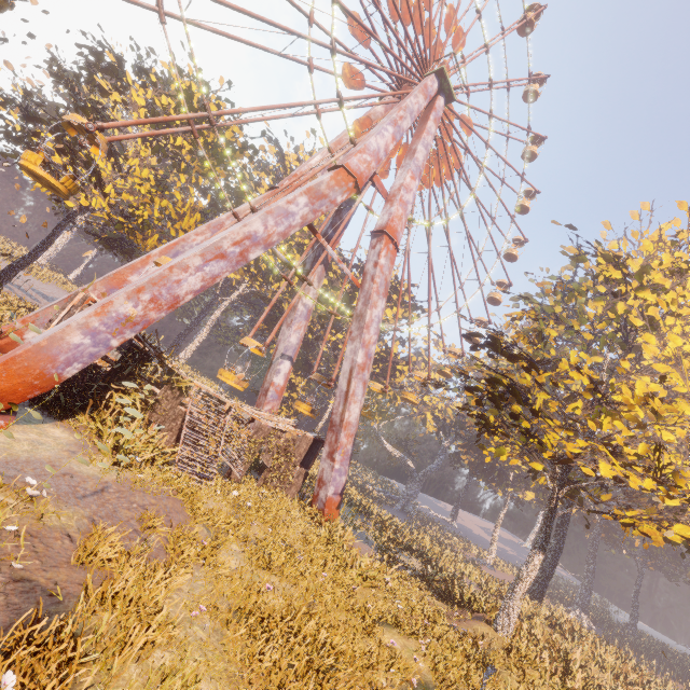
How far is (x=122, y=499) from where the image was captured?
8914 millimetres

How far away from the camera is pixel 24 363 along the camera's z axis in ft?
30.1

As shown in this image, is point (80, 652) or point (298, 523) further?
point (298, 523)

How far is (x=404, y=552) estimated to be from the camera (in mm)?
24953

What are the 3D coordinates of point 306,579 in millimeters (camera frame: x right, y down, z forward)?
(-1210, 7413, 10906)

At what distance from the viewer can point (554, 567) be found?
2659 centimetres

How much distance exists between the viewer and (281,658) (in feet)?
22.1

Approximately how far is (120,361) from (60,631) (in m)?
10.5

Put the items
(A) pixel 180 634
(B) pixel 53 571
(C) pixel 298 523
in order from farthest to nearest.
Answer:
(C) pixel 298 523, (A) pixel 180 634, (B) pixel 53 571

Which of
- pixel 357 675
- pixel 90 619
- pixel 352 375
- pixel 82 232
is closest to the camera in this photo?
pixel 90 619

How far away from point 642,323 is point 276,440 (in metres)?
17.7

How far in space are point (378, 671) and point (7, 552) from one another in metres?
8.52

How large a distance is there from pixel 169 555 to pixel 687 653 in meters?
69.0

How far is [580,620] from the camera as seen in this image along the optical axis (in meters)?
37.8

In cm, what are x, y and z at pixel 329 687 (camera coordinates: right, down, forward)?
(-31, 680, 685)

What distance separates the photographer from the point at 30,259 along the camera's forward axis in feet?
70.6

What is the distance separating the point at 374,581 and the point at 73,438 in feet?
37.6

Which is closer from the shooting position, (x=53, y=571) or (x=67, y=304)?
(x=53, y=571)

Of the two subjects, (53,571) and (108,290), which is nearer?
(53,571)

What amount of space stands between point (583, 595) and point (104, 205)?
63697mm

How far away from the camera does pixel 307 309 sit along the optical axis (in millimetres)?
24094

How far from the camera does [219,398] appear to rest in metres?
16.0

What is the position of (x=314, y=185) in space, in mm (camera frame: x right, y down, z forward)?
(-1386, -7173, 15562)
